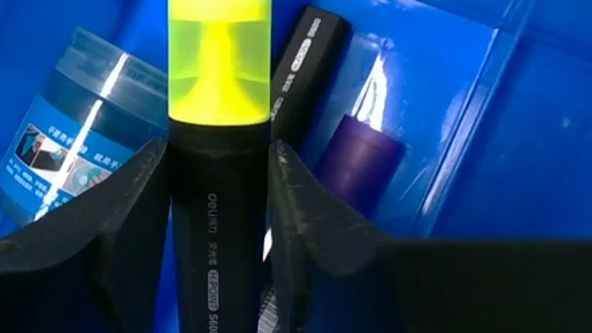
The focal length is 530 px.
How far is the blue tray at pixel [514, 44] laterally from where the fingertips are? Right by 4.3 inches
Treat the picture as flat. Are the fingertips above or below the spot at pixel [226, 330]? Above
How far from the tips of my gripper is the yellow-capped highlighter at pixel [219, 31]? 1.6 inches
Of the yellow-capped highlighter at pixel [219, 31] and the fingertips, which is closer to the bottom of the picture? The fingertips
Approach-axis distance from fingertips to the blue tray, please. 2.3 inches
